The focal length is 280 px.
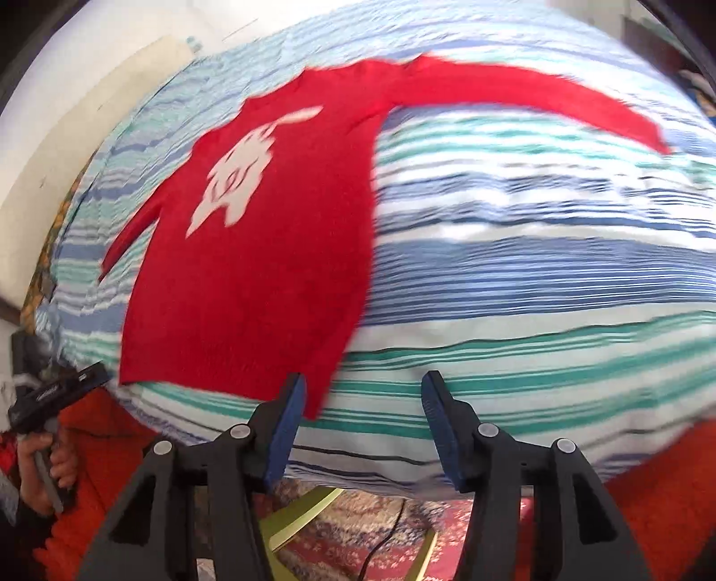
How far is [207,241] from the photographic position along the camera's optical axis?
0.811ft

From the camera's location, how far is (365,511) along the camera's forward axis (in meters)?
0.50

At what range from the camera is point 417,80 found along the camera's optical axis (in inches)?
9.87

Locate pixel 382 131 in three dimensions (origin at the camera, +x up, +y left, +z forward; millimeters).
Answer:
(167, -20, 230)

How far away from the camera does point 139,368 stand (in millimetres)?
224

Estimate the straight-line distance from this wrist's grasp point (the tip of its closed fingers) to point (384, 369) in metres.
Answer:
0.01

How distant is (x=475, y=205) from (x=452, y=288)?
64 millimetres

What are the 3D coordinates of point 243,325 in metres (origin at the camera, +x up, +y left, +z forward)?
(-0.015, 0.084, 0.182)

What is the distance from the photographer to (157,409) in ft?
0.64

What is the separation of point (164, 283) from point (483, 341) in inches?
12.53

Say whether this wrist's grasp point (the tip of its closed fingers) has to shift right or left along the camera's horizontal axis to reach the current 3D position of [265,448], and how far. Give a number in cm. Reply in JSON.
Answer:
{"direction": "left", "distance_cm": 3.0}

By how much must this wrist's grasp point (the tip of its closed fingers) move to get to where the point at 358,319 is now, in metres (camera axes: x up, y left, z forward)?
(0.028, 0.003, 0.027)

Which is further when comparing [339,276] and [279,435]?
[339,276]

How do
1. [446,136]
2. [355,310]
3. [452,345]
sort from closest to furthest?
[452,345], [355,310], [446,136]

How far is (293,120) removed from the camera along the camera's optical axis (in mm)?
298

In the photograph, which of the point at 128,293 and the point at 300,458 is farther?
the point at 128,293

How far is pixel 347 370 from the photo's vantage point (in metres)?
0.14

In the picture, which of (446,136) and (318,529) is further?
(318,529)

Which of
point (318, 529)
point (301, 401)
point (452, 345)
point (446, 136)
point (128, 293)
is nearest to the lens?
point (301, 401)

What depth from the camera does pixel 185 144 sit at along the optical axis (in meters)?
0.47

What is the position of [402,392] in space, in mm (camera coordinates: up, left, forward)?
(-43, -19, 129)

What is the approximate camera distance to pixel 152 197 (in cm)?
41.0

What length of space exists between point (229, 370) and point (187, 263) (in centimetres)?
14.9

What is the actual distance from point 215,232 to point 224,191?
0.07 metres

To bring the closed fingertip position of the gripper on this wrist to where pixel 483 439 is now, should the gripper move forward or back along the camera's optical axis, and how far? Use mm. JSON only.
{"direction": "back", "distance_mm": 60}

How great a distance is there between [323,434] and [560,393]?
0.12 meters

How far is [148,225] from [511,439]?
0.55 meters
